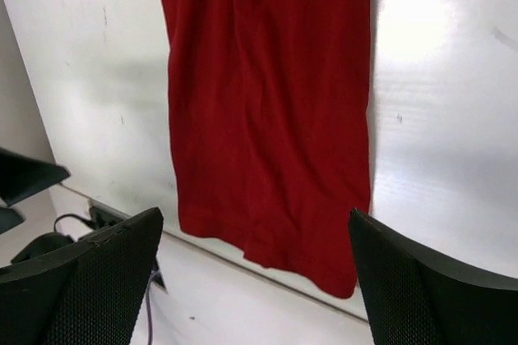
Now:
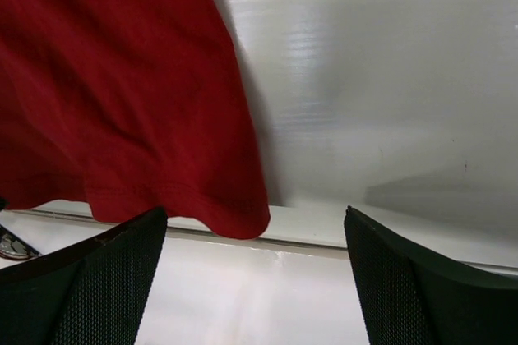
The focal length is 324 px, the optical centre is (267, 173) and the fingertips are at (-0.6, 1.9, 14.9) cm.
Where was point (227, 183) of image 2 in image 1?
[339, 262]
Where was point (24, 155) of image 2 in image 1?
[216, 207]
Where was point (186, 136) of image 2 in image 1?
[326, 230]
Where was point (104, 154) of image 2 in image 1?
[271, 223]
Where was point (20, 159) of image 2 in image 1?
[212, 209]
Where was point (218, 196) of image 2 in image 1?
[330, 268]
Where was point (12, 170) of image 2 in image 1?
[202, 213]
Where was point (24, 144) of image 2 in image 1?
[221, 202]
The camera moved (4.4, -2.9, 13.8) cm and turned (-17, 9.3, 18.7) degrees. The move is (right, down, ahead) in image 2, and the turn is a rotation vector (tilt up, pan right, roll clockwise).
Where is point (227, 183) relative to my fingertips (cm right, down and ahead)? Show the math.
Same point in image 1: (339, 262)
Lens distortion: small
Without the rotation = (339, 262) rotated by (17, -9.3, -18.7) degrees = (293, 146)
Parallax in x = 293 - 227 = 66 px
Pixels from centre = 293 - 267 = 26 px
Depth = (focal length * move right - pixels from centre * move ahead) / parallax = (324 * 4.4 - 26 * 13.8) / 66 = (1425.6 - 358.8) / 66 = 1066.8 / 66 = 16.2 cm
Right of the camera = (x - centre x) * depth / focal length = (227 - 267) * 16.2 / 324 = -2.0 cm
Down from the camera = (y - centre y) * depth / focal length = (183 - 173) * 16.2 / 324 = 0.5 cm
From the fingertips = (right, down, depth) - fingertips = (-2.0, 0.5, 16.2) - (-0.6, 1.9, 14.9) = (-1.4, -1.4, 1.3) cm
Between the fingers? no
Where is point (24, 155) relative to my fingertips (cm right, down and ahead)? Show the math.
Same point in image 1: (216, 207)
Lens distortion: small
Without the rotation = (216, 207) rotated by (17, -9.3, -18.7) degrees = (159, 135)
Parallax in x = 159 - 24 = 135 px
Pixels from centre = 159 - 267 = -108 px
Depth = (focal length * move right - pixels from centre * move ahead) / parallax = (324 * 4.4 - (-108) * 13.8) / 135 = (1425.6 - (-1490.4)) / 135 = 2916 / 135 = 21.6 cm
Right of the camera ~ -16.5 cm
Down from the camera ~ -1.2 cm
From the fingertips = (right, down, depth) - fingertips = (-16.5, -1.2, 21.6) - (-0.6, 1.9, 14.9) = (-15.9, -3.1, 6.7) cm
Between the fingers? no
